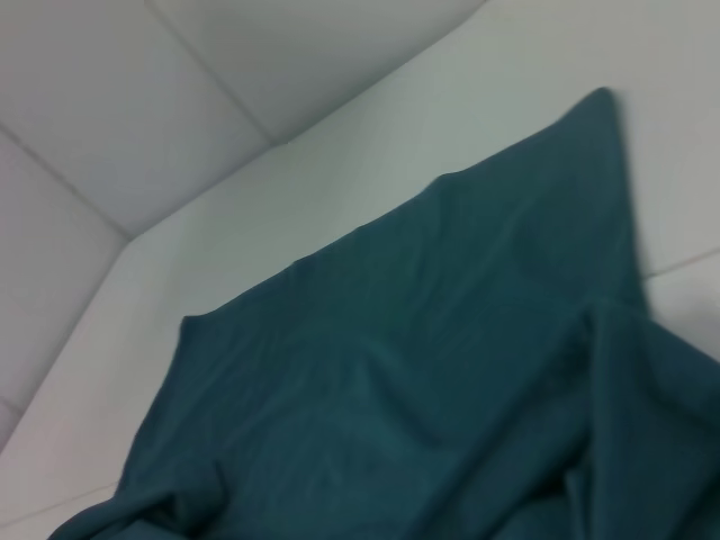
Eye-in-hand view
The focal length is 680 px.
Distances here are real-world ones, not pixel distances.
Operator: Straight-line distance, the spot at pixel [357, 378] to the spot at pixel [378, 116]?
Robot: around 48.6 cm
Operator: Straight-line distance, the spot at pixel [270, 190] to the spot at pixel [635, 275]?
Robot: around 67.9 cm
Operator: Straight-line distance, the spot at pixel [351, 106] to the spot at pixel [657, 243]?
Robot: around 67.7 cm
Operator: distance camera the spot at pixel [657, 243]
Robot: around 43.2 cm
